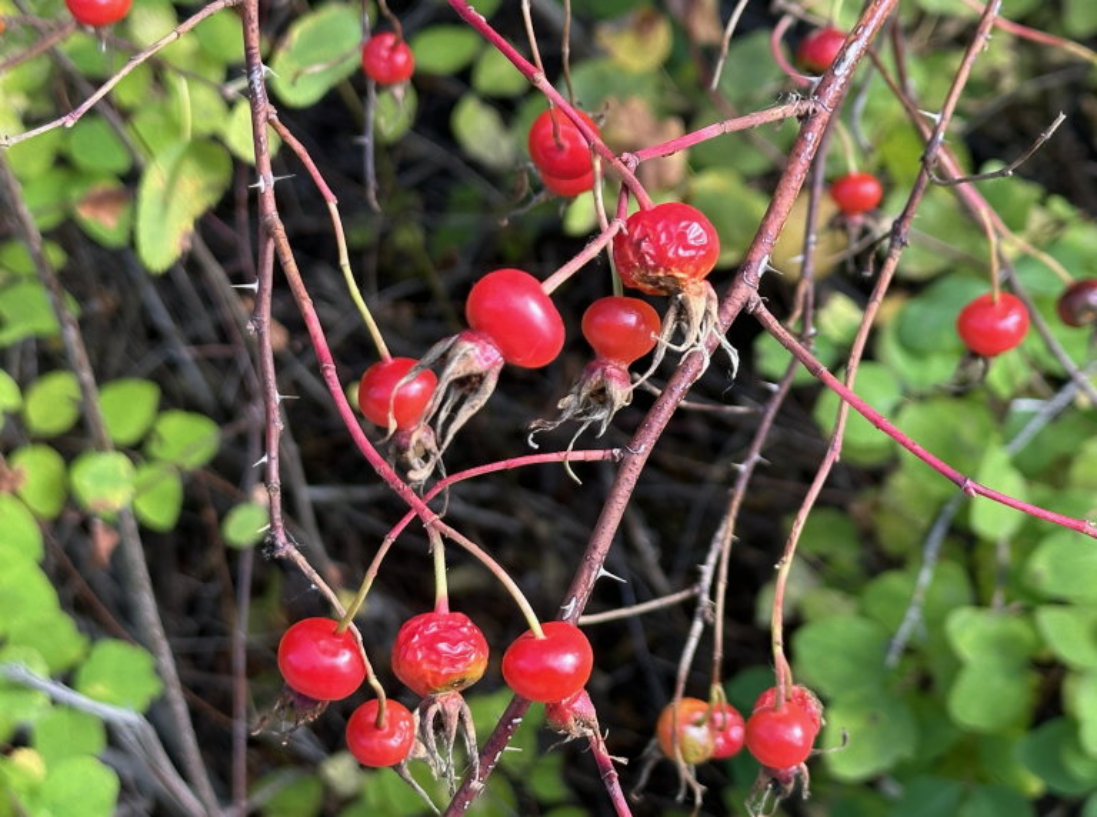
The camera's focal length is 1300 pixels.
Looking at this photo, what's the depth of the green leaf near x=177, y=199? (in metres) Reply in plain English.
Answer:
In this image, the depth of the green leaf near x=177, y=199 is roughly 0.270 metres.
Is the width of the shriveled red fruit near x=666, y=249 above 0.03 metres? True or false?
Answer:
False.
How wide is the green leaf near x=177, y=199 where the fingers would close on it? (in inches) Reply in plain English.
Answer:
The physical width of the green leaf near x=177, y=199 comes out to 0.6 inches.
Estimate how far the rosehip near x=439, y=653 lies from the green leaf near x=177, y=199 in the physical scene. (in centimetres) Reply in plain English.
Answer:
The 3D distance between the green leaf near x=177, y=199 and the rosehip near x=439, y=653 comes to 13.3 centimetres.
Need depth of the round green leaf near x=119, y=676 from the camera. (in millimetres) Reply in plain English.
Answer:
Looking through the camera, the round green leaf near x=119, y=676 is about 285 millimetres away.
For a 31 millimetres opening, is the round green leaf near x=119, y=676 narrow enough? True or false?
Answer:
True.
